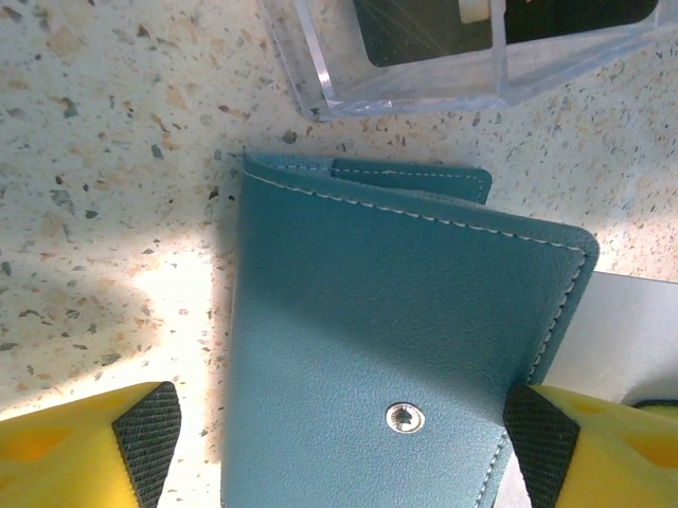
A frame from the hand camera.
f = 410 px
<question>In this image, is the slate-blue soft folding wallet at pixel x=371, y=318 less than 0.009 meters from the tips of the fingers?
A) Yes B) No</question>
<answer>B)</answer>
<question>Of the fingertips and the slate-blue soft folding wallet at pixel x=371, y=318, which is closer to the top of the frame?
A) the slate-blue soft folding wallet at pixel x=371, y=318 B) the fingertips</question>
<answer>A)</answer>
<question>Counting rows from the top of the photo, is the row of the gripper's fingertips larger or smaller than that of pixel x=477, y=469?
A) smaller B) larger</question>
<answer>A)</answer>
